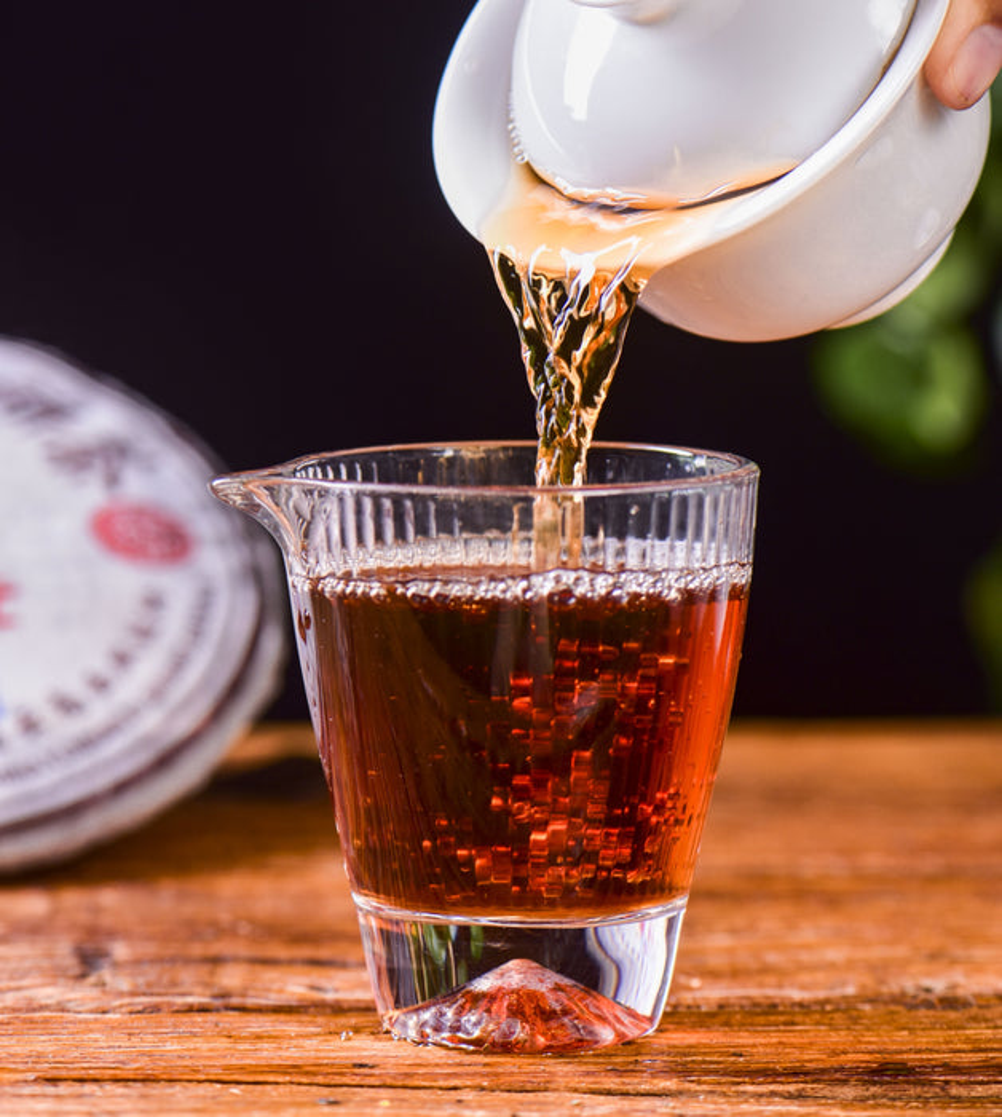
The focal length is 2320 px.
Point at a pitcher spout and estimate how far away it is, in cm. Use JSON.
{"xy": [257, 501], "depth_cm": 44.1}
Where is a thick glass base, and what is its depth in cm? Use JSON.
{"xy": [519, 977], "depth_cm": 42.2}
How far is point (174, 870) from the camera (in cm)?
55.5
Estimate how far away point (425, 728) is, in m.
0.42
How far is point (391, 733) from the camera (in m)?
0.42
